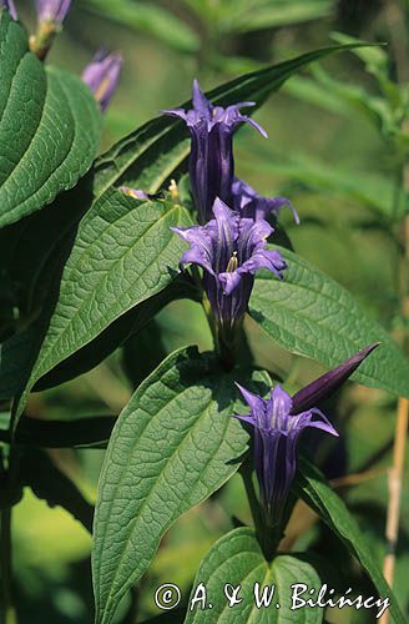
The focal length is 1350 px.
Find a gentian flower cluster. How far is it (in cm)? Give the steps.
Pixel: (235, 283)
Edges: (197, 85), (279, 519)
Size in the image = √((279 − 197)² + (519 − 85)²) = 442 px
Physical size ≈ 12.0 cm
Depth = focal length × physical size ÷ size in the image = 1350 × 12.0 ÷ 442 = 36.7 cm
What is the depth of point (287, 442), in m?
0.365
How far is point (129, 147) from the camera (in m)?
0.397
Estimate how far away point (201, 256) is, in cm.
35.5
